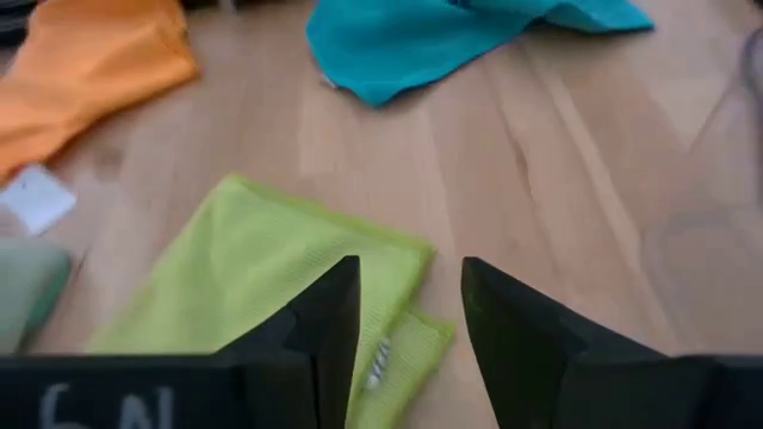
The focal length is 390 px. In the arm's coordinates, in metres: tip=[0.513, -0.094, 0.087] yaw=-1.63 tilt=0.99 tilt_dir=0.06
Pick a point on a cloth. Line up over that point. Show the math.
Cloth: at (260, 242)
Spot straight below the gripper: (435, 366)
Offset right in the picture ≈ -0.096 m
Offset up in the picture ≈ 0.070 m
Picture right, in the arm's axes = (cos(yaw), sin(yaw)) = (cos(-1.63), sin(-1.63)) = (-0.059, -0.998)
Picture up, in the arm's axes = (-sin(yaw), cos(yaw)) = (0.998, -0.059)
Move = offset right × picture right + offset up × picture up = -0.096 × (-0.059, -0.998) + 0.070 × (0.998, -0.059) = (0.076, 0.092) m
Goal = tip + move = (0.513, -0.094) + (0.076, 0.092) = (0.589, -0.002) m
Distance to move = √(0.076² + 0.092²) = 0.119 m
Lined up already (within 0.02 m)? 0.119 ≥ 0.02, so no
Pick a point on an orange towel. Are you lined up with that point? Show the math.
Orange towel: at (104, 54)
Spot straight below the gripper: (435, 366)
Offset right in the picture ≈ -0.279 m
Offset up in the picture ≈ 0.279 m
Picture right, in the arm's axes = (cos(yaw), sin(yaw)) = (cos(-1.63), sin(-1.63)) = (-0.059, -0.998)
Picture up, in the arm's axes = (-sin(yaw), cos(yaw)) = (0.998, -0.059)
Move = offset right × picture right + offset up × picture up = -0.279 × (-0.059, -0.998) + 0.279 × (0.998, -0.059) = (0.295, 0.262) m
Goal = tip + move = (0.513, -0.094) + (0.295, 0.262) = (0.808, 0.168) m
Distance to move = √(0.295² + 0.262²) = 0.395 m
Lined up (within 0.02 m)? 0.395 ≥ 0.02, so no
